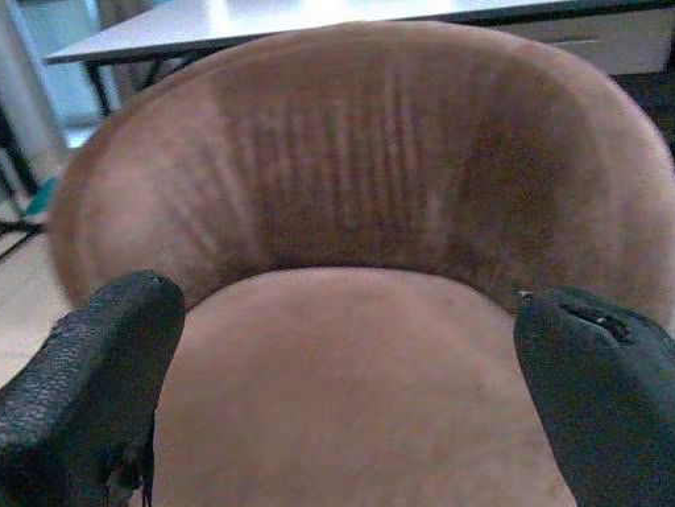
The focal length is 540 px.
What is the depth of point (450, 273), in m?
0.848
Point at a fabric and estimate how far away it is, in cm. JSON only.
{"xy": [466, 155], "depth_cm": 76.3}
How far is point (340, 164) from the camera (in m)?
0.843
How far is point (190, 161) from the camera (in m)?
0.841
